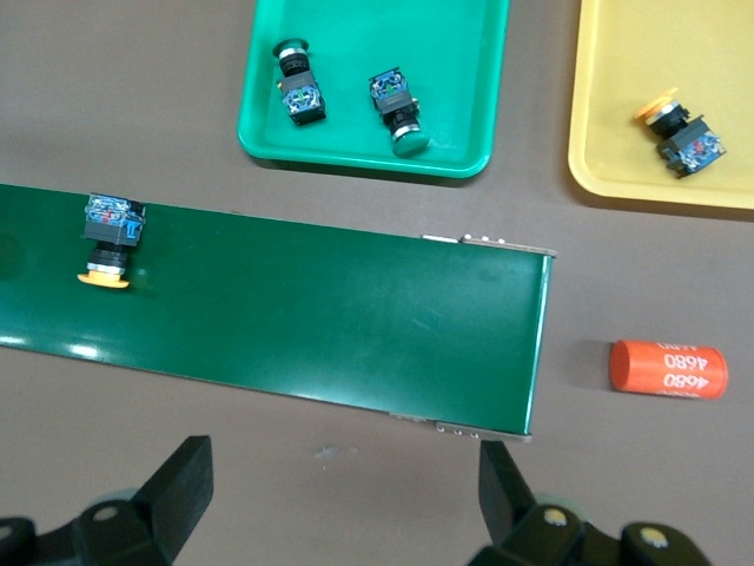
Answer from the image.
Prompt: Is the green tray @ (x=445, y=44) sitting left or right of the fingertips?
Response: Right, I think.

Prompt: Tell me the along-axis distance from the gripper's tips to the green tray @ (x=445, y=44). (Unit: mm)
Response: Approx. 334 mm.

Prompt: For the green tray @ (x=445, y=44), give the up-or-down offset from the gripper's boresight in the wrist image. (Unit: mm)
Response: You need 270 mm up.

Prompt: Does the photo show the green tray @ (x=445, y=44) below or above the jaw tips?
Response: In the photo, the green tray @ (x=445, y=44) is above the jaw tips.

